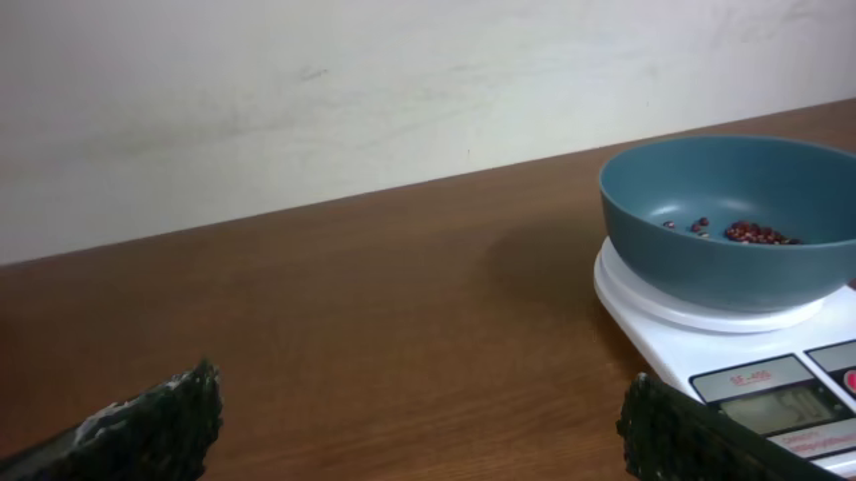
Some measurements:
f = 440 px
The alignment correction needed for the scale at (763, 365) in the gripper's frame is 20 centimetres right and 11 centimetres down.
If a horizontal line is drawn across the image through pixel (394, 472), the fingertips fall above it.
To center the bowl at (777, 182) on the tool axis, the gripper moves 27 centimetres right and 3 centimetres down.
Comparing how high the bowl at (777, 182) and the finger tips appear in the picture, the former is higher.
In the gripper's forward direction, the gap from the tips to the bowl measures 25 centimetres.
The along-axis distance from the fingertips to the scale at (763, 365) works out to 13 centimetres.
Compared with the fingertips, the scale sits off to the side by 20 centimetres right.
